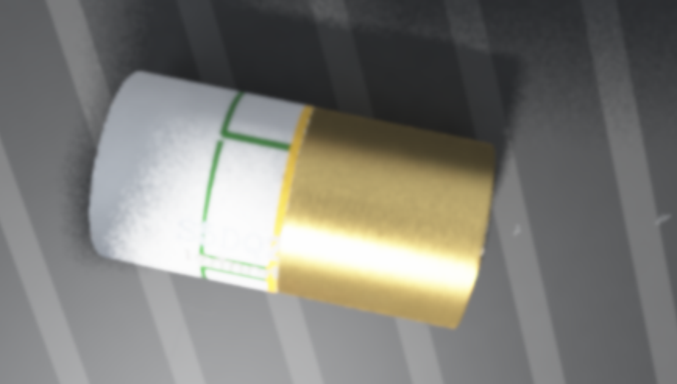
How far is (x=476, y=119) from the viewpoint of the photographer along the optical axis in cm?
13.9

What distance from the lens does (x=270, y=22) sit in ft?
0.452

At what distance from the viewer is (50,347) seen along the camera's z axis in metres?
0.153

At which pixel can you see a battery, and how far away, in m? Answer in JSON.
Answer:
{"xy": [292, 199], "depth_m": 0.117}

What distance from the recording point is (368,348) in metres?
0.148

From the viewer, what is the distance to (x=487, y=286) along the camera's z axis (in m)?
0.144

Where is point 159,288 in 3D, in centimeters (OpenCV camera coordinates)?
(-2.8, 1.5, 14.9)

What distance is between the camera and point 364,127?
124 millimetres

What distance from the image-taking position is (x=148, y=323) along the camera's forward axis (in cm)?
15.1

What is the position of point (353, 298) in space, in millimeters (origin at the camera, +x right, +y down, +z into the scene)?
(2, 14, 123)

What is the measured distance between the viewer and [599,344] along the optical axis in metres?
0.145
